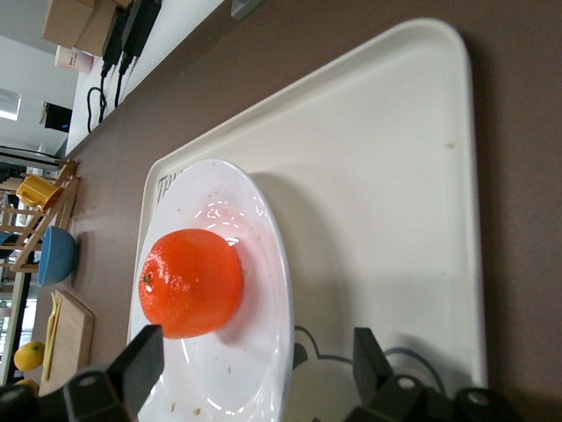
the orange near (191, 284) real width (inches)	2.7
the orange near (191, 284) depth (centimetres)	21.0
